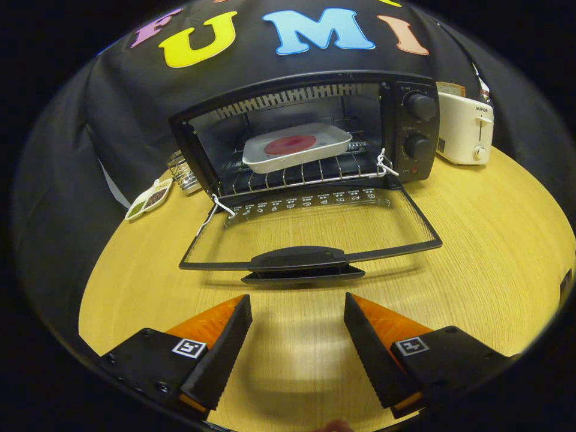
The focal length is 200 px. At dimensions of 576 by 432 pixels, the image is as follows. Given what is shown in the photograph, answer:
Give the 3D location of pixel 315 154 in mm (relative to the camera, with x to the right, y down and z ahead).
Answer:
(33, -87, 230)

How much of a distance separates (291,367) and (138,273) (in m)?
0.300

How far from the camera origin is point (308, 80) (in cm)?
15.5

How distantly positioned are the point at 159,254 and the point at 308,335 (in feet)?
0.899

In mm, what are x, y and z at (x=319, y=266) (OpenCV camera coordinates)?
(24, 44, 146)

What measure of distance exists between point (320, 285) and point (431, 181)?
9.76 inches

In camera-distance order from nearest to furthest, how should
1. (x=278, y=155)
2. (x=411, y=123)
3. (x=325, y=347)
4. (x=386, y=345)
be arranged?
(x=386, y=345)
(x=325, y=347)
(x=411, y=123)
(x=278, y=155)

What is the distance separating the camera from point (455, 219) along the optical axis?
17.9cm

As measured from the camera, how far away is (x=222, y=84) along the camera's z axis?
48.6 cm

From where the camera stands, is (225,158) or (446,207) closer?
(446,207)

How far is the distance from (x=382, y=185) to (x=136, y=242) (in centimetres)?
47.2

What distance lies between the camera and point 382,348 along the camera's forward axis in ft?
0.208

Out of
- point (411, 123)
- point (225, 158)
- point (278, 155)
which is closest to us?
point (411, 123)

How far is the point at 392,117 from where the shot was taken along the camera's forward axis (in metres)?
0.179

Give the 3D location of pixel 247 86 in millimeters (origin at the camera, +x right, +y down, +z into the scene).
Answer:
(-46, -160, 164)

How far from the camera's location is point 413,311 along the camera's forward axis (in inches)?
4.91

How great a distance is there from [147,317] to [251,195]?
10.17 inches

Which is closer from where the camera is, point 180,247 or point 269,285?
point 269,285

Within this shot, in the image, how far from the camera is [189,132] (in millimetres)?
211

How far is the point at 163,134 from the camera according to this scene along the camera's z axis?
581 mm

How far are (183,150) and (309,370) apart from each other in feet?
1.034

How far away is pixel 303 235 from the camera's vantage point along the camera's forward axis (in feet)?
0.738

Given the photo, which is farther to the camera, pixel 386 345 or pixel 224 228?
pixel 224 228
